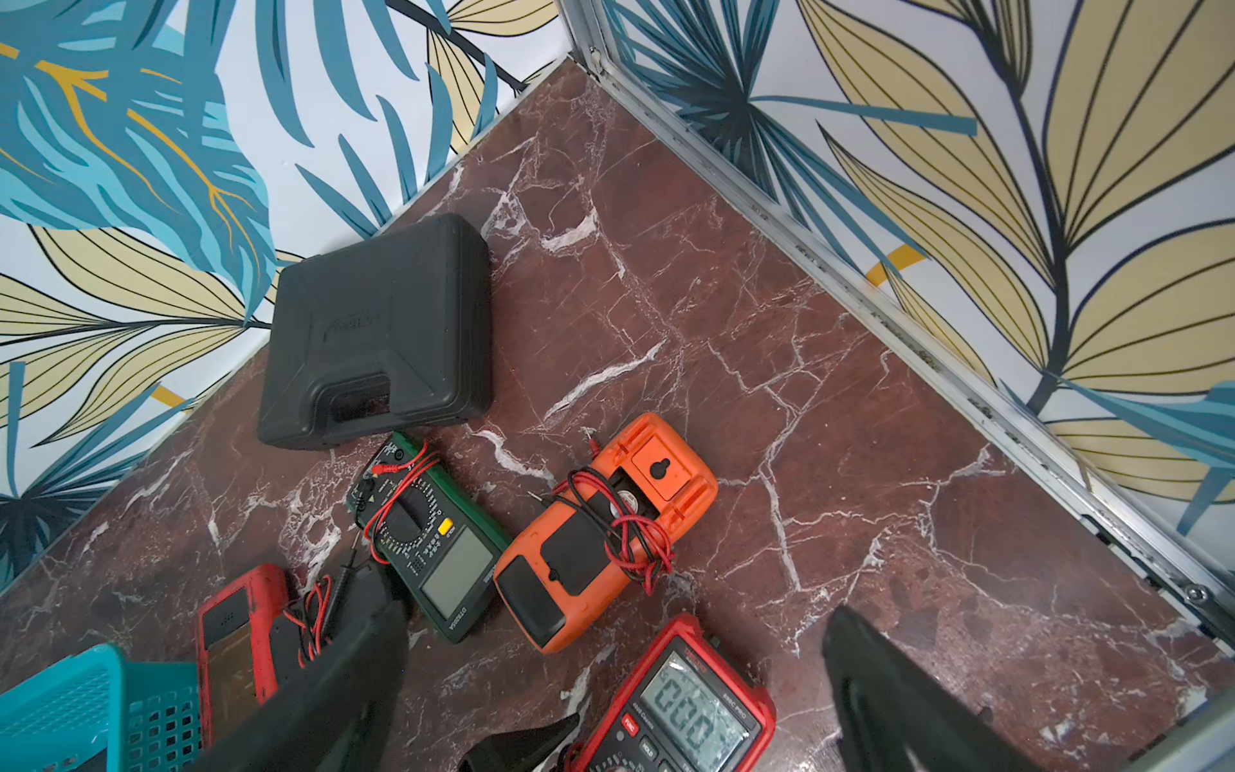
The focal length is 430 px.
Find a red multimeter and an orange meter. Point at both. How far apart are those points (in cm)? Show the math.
Red multimeter: at (688, 719), depth ≈ 26.6 cm
Orange meter: at (628, 505), depth ≈ 31.3 cm
Difference in the image plane ≈ 11.5 cm
Depth difference = 31.3 − 26.6 = 4.7 cm
Straight-line distance = √(difference in the image plane² + depth difference²) = √(11.5² + 4.7²) = 12.4 cm
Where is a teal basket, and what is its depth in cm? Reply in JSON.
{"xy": [152, 735], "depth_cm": 35.9}
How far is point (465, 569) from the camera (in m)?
0.364
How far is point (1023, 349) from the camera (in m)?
0.295
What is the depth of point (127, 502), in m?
0.556
